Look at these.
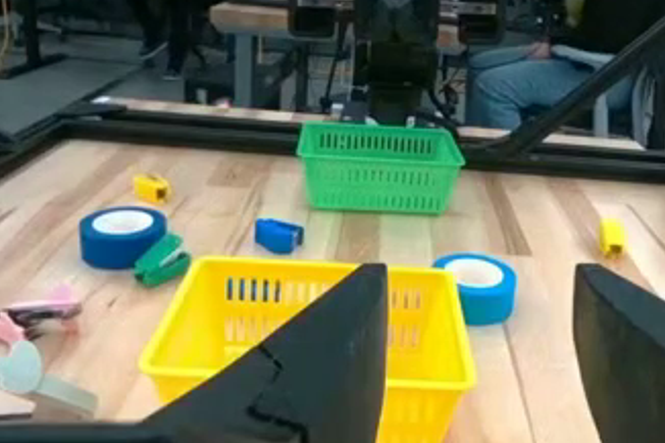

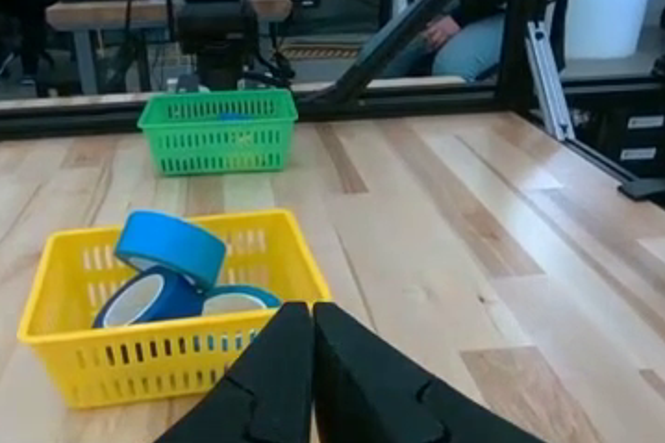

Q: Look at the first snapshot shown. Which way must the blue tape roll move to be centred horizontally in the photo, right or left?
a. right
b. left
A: b. left
